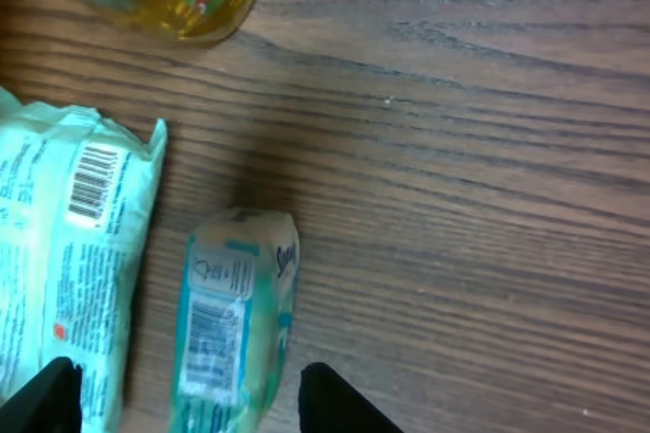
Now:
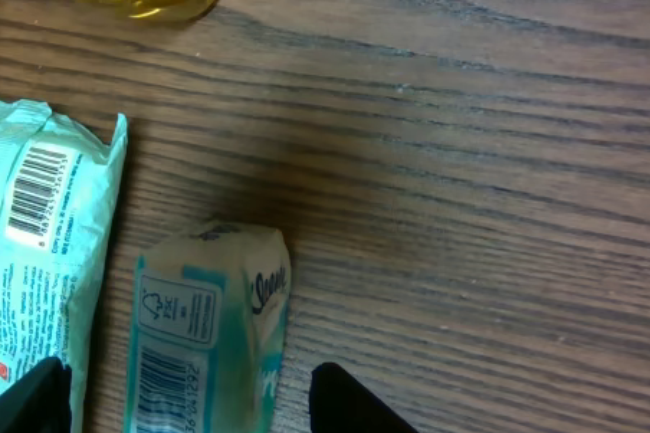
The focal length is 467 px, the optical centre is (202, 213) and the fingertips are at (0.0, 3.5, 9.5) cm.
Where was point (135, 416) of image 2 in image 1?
[186, 355]
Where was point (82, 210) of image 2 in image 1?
[131, 198]
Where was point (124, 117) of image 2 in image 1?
[162, 121]
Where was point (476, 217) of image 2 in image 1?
[447, 203]
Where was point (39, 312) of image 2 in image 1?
[94, 282]
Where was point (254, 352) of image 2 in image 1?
[276, 307]
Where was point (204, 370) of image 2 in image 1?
[242, 317]
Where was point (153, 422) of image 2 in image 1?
[200, 358]
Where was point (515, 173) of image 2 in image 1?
[477, 168]
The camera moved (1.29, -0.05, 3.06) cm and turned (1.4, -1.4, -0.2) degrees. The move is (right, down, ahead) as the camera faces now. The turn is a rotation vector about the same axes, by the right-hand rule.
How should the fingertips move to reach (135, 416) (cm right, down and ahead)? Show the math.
Same point in image 1: (186, 355)
Lens distortion: small
Without the rotation = (186, 355) rotated by (-1.4, 1.4, 0.2) degrees = (197, 367)
Shift in x = 197 − 135 = 62 px
Pixels from centre = 197 − 202 = -5 px
Depth = (focal length × move right − pixels from centre × move ahead) / shift = (467 × 1.29 − (-5) × 3.06) / 62 = (602.43 − (-15.3)) / 62 = 617.73 / 62 = 10.0 cm
Right of the camera = (x − centre x) × depth / focal length = (135 − 202) × 10.0 / 467 = -1.4 cm
Down from the camera = (y − centre y) × depth / focal length = (416 − 213) × 10.0 / 467 = 4.3 cm
Offset = (right, down, depth) − fingertips = (-1.4, 4.3, 10.0) − (0.0, 3.5, 9.5) = (-1.4, 0.8, 0.5) cm
Between the fingers? yes
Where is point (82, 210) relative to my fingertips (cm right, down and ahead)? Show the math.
Same point in image 1: (131, 198)
Lens distortion: small
Without the rotation = (131, 198) rotated by (-1.4, 1.4, 0.2) degrees = (143, 209)
Shift in x = 143 − 82 = 61 px
Pixels from centre = 143 − 202 = -59 px
Depth = (focal length × move right − pixels from centre × move ahead) / shift = (467 × 1.29 − (-59) × 3.06) / 61 = (602.43 − (-180.54)) / 61 = 782.97 / 61 = 12.8 cm
Right of the camera = (x − centre x) × depth / focal length = (82 − 202) × 12.8 / 467 = -3.3 cm
Down from the camera = (y − centre y) × depth / focal length = (210 − 213) × 12.8 / 467 = -0.1 cm
Offset = (right, down, depth) − fingertips = (-3.3, -0.1, 12.8) − (0.0, 3.5, 9.5) = (-3.3, -3.6, 3.3) cm
Between the fingers? no
